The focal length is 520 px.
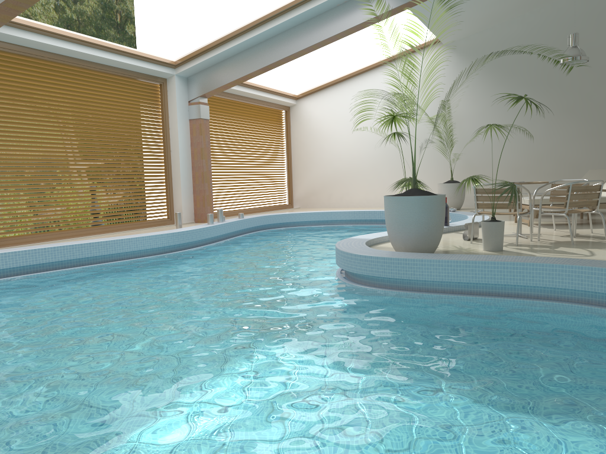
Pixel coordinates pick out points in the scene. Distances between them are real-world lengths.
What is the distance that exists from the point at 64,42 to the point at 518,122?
10064 millimetres

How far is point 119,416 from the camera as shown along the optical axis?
8.32 feet

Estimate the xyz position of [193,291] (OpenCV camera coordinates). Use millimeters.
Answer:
(-1134, 663, 5421)

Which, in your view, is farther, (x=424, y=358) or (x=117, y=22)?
(x=117, y=22)

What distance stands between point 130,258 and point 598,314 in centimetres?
622

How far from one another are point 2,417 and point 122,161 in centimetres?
801

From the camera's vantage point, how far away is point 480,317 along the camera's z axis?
4078 mm

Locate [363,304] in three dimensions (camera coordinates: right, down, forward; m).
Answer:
(0.53, 0.68, 4.60)

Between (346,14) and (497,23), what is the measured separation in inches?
209

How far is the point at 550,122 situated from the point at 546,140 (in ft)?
1.38

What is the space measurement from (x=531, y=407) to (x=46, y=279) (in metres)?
5.76

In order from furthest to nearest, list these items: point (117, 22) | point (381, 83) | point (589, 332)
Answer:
point (117, 22) > point (381, 83) > point (589, 332)

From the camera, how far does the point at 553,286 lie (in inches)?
175

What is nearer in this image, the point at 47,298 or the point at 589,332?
the point at 589,332

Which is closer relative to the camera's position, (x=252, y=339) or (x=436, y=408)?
(x=436, y=408)

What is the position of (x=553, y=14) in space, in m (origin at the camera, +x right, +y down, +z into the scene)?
(5.83, -4.95, 12.21)

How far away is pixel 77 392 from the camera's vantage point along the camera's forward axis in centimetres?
285

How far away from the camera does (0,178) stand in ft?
26.0

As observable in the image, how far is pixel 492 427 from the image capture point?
2307 mm

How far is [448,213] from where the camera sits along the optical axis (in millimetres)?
7889

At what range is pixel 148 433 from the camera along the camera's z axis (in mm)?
2358

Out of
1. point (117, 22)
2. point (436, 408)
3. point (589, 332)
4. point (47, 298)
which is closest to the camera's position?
point (436, 408)

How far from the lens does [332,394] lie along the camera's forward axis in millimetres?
2711
